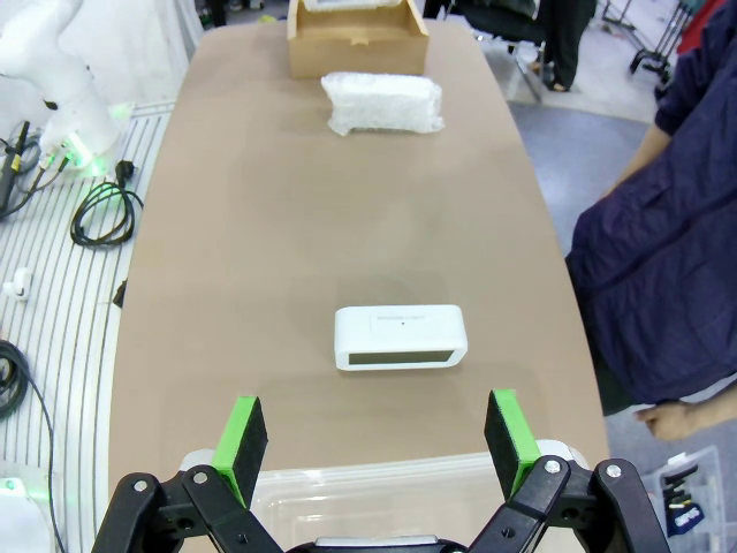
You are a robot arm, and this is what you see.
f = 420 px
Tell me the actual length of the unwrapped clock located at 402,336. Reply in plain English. My estimate is 13.2 centimetres.
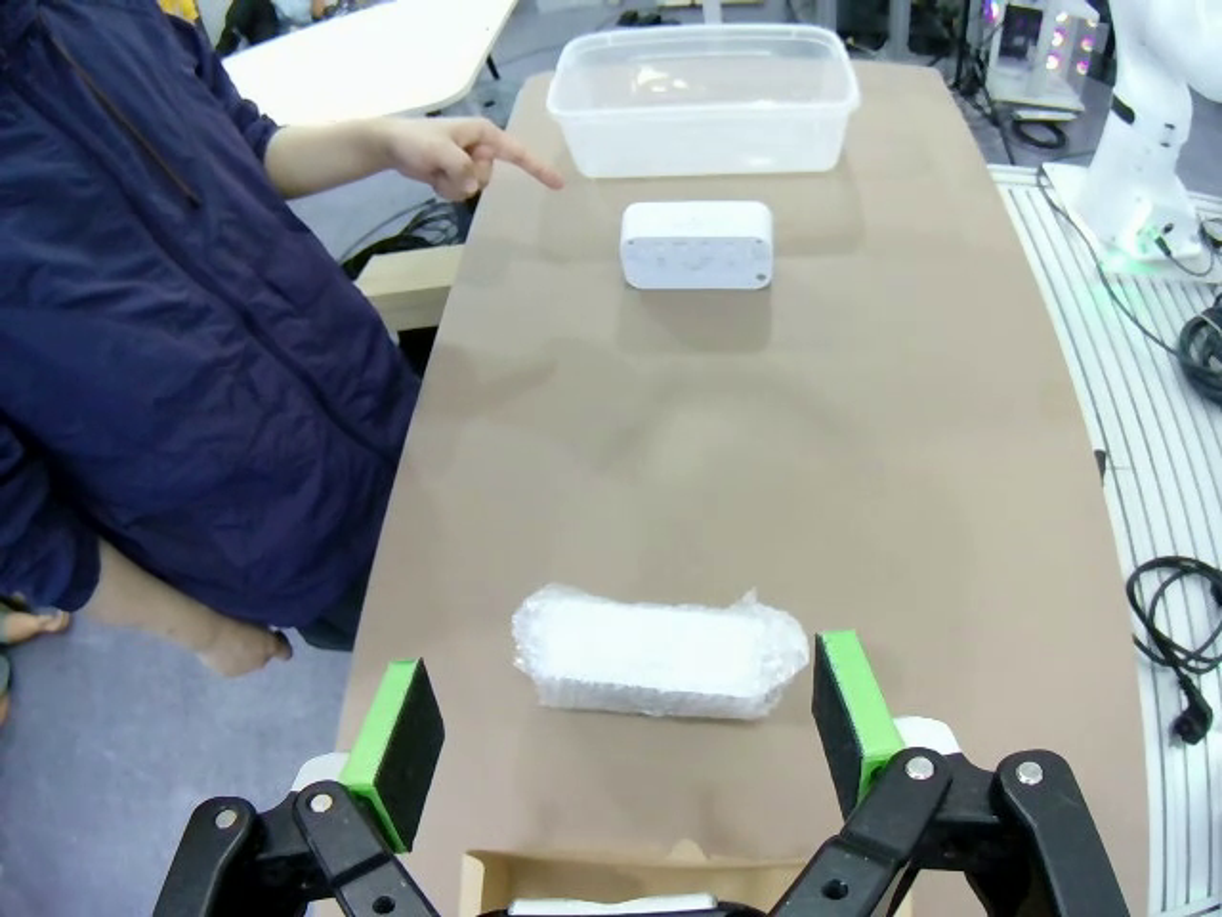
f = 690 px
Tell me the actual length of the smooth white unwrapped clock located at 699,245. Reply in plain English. My estimate is 13.4 centimetres.
